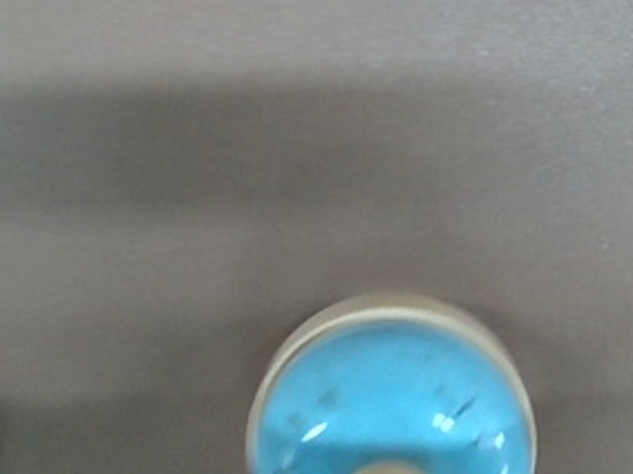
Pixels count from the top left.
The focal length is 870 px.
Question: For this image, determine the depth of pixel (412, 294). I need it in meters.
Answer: The camera is 0.198 meters from pixel (412, 294).

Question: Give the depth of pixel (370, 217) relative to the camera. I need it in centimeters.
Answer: Looks like 19.5 centimeters.

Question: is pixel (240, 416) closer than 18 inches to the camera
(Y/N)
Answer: Y

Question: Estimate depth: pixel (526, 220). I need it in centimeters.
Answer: Roughly 19.1 centimeters.

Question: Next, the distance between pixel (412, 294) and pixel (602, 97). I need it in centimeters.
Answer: approx 6.1 centimeters

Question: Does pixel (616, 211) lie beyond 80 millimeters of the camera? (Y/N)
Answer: Y

